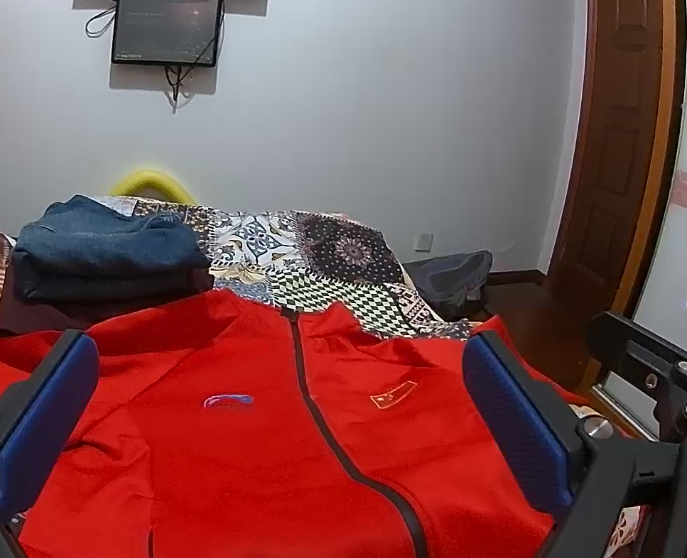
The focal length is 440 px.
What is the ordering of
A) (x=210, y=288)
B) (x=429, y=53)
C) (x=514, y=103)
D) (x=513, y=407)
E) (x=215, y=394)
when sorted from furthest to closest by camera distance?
(x=514, y=103) → (x=429, y=53) → (x=210, y=288) → (x=215, y=394) → (x=513, y=407)

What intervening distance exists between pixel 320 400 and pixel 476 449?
222 mm

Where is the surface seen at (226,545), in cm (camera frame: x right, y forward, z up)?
(-7.0, 24.8, -18.4)

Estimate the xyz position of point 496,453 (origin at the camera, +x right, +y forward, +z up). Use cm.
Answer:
(13.3, 33.8, -15.1)

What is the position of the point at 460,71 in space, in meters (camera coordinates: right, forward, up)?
(0.549, 1.743, 0.899)

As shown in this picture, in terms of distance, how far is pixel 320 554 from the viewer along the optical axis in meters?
0.25

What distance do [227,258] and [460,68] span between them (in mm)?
1492

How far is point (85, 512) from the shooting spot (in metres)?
0.27

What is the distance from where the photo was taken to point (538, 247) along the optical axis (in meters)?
2.36

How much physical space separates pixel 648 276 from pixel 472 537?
124.3cm

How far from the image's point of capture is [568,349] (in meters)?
1.75

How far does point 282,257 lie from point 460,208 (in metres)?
1.38

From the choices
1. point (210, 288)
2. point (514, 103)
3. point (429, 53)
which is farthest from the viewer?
point (514, 103)

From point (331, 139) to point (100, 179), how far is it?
0.94 meters

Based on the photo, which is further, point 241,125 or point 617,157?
point 617,157

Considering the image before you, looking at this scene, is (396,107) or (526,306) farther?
(526,306)

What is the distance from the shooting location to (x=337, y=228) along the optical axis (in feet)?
3.47

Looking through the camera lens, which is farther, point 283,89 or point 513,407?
point 283,89

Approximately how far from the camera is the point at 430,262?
1.88 metres

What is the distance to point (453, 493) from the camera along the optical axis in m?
0.30

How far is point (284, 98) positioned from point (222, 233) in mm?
890

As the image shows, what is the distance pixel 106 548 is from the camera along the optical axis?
0.769ft

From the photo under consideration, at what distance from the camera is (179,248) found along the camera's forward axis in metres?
0.49
